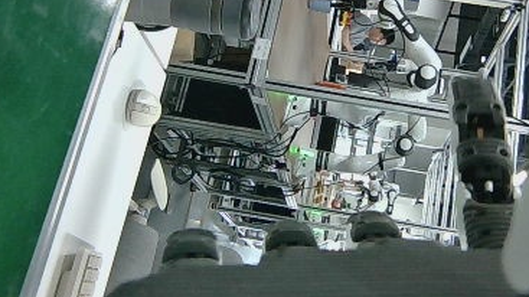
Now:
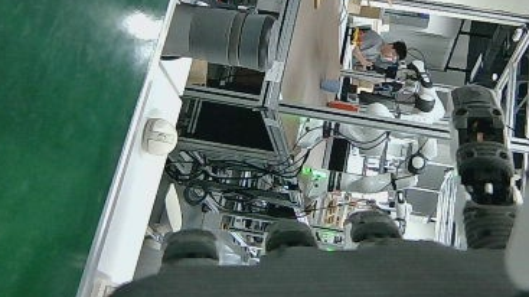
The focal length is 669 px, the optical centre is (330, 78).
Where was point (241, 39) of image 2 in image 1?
[223, 7]
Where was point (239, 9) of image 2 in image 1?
out of view
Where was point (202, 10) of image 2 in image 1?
out of view
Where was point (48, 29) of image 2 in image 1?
out of view
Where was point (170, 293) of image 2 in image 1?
on the gripper
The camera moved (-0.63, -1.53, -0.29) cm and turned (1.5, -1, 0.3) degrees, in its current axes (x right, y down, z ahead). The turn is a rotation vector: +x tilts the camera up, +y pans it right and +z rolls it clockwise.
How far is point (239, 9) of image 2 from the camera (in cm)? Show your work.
Match in image 1: out of view, so can't triangulate
Depth by eye ≈ 87.6 cm
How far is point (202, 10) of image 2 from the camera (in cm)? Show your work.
Match in image 1: out of view, so can't triangulate
Depth by eye ≈ 86.9 cm
